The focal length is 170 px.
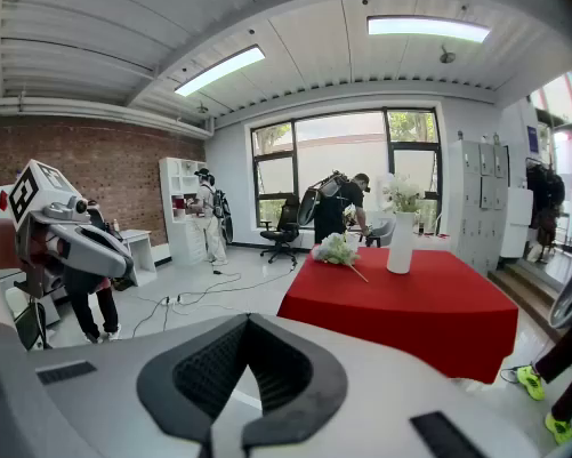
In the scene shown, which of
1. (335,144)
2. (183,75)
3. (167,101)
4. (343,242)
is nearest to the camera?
(343,242)

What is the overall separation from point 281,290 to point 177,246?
2051mm

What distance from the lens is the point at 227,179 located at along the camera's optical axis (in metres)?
3.628

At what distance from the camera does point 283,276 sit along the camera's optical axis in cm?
242.6

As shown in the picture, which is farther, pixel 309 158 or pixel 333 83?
pixel 309 158

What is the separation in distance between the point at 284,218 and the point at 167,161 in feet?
7.868

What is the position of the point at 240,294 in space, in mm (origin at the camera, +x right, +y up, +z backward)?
(-529, -786, -1942)

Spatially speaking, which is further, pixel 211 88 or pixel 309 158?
pixel 309 158

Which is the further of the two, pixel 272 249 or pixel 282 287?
pixel 272 249

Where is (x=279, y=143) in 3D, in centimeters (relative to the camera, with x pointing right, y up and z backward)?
(-9.8, 178.0, -341.6)

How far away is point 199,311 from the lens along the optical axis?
5.099ft

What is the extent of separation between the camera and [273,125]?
3.329 m

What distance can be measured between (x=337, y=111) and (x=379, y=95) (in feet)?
2.624

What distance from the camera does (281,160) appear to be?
3484 mm

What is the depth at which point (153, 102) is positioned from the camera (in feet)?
6.508

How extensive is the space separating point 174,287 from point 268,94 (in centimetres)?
351.5

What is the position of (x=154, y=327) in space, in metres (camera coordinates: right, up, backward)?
(-1.203, -0.953, -1.202)

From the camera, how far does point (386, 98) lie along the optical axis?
7.776 ft

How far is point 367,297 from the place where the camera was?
50.1 centimetres

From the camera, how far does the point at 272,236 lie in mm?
2954

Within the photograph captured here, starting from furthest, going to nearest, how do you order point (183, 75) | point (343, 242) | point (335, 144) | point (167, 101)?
1. point (335, 144)
2. point (167, 101)
3. point (183, 75)
4. point (343, 242)

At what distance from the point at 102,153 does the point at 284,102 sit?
317.9cm

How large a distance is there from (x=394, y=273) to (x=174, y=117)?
418.2 cm
